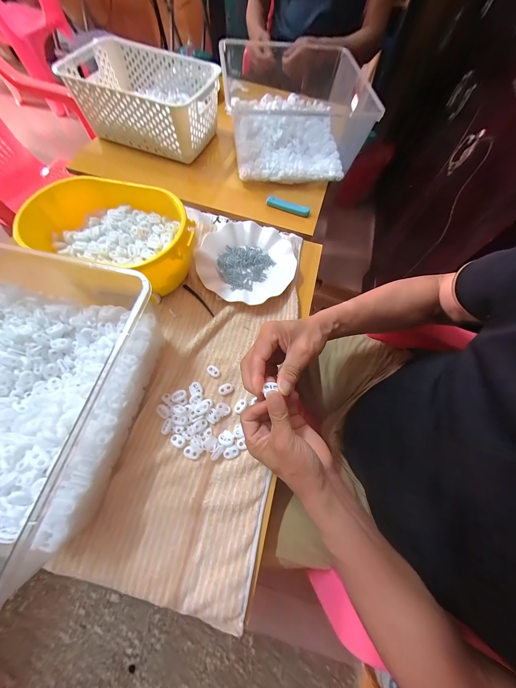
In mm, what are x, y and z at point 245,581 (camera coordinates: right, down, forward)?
(-15, 278, 259)

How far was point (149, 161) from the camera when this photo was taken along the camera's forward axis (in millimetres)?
535

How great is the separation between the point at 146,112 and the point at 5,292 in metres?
0.455

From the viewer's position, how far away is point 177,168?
1.752ft

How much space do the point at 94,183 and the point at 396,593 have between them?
2.156 feet

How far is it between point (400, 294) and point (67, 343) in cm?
49.2

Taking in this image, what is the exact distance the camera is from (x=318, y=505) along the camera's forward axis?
0.770ft

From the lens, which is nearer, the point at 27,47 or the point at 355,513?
the point at 355,513

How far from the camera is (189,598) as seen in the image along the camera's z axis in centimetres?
25.2

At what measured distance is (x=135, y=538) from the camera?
0.273 meters

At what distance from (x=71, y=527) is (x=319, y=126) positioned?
89.3 centimetres

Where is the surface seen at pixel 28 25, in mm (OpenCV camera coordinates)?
(-1354, -1875, 1301)

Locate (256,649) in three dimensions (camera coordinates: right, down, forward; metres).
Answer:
(-0.004, 0.822, 0.594)

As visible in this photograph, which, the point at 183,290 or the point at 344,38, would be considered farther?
the point at 344,38

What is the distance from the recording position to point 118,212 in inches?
14.36

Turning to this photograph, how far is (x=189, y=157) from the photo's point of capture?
0.533 meters

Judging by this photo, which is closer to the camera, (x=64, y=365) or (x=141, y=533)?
(x=141, y=533)

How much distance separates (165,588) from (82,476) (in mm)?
162

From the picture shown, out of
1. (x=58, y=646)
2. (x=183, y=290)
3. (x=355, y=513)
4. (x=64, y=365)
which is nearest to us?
(x=355, y=513)

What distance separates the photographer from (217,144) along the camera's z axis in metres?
0.598

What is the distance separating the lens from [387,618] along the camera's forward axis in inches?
8.31

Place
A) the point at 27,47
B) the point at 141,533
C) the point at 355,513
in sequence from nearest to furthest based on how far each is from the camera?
the point at 355,513, the point at 141,533, the point at 27,47

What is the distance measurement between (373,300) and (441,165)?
0.993m
